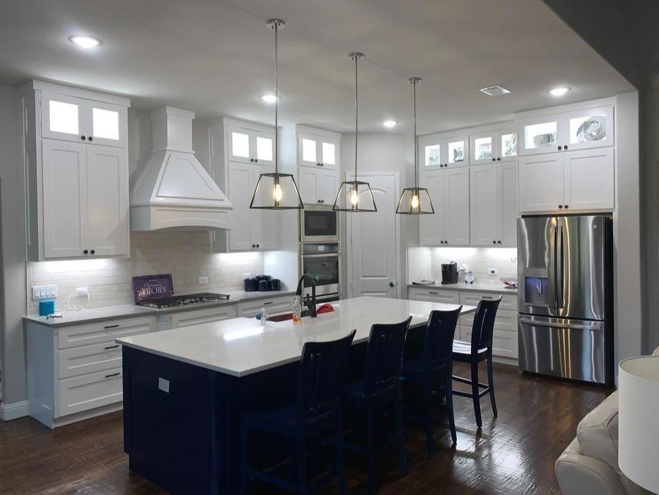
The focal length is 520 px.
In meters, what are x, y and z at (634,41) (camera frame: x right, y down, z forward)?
(2.78, -1.88, 4.71)

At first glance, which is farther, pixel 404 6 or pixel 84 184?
pixel 84 184

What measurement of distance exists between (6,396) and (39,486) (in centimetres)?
157

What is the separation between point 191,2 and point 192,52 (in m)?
0.81

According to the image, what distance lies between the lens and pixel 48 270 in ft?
15.3

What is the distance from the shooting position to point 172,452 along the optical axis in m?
3.08

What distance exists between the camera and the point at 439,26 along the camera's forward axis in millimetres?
3251

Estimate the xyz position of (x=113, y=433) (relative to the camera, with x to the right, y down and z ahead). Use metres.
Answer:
(-1.74, 1.49, 4.14)

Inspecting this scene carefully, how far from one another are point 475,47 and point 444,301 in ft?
11.7

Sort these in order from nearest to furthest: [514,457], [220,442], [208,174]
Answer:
[220,442] < [514,457] < [208,174]

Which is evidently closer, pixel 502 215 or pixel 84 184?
pixel 84 184

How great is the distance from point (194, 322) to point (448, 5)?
3609 mm

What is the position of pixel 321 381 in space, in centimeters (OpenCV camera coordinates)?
(-4, 71, 275)

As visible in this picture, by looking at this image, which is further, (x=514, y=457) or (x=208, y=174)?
(x=208, y=174)

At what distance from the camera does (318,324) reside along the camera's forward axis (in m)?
3.82

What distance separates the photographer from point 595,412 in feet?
6.19

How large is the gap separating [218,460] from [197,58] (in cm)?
278

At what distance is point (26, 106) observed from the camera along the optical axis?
174 inches

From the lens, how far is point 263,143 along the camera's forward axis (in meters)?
6.18

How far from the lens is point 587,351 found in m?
5.20

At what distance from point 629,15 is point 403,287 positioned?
3.80 meters

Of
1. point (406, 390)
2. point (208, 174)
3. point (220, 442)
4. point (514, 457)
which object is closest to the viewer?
point (220, 442)

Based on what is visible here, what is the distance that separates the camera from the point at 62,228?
4472mm
